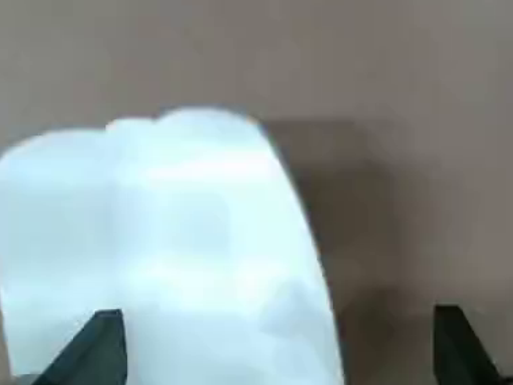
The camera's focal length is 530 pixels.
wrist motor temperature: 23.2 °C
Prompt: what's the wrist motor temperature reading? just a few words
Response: it's 23.2 °c

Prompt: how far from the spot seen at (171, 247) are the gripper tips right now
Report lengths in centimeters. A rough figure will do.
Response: Around 4cm

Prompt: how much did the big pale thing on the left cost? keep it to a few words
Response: can't tell from a photo

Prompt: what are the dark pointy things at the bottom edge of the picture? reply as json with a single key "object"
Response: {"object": "gripper fingers"}

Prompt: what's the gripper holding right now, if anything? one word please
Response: nothing

